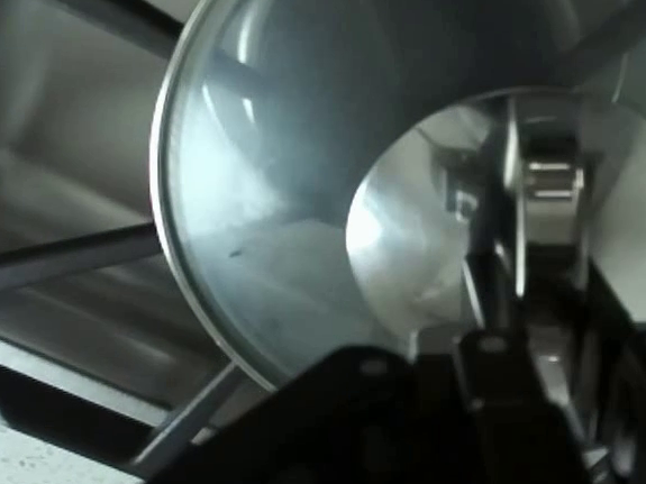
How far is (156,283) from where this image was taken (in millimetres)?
288

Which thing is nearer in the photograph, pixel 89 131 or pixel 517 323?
pixel 517 323

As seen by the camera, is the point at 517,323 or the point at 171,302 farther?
the point at 171,302

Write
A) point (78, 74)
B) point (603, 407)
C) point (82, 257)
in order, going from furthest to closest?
point (78, 74), point (82, 257), point (603, 407)

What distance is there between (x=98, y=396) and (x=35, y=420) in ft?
0.084

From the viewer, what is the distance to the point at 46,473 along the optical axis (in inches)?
13.66

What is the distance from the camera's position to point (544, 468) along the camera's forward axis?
91 millimetres

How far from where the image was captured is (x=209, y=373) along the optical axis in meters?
0.294

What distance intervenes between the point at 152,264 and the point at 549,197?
6.41 inches

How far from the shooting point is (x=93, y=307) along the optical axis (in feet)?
0.957

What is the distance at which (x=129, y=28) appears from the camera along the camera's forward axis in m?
0.190

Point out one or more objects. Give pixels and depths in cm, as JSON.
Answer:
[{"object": "grate", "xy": [9, 268], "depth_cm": 23.4}]

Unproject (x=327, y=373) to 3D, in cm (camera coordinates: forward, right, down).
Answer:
(11.9, 0.1, 1.9)

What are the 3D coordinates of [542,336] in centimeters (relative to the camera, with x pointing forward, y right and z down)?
(15.6, 4.2, 1.8)

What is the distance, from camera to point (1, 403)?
0.268m

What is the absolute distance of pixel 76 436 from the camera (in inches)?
10.87

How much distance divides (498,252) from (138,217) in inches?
6.37

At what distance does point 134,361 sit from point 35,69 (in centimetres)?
10.6
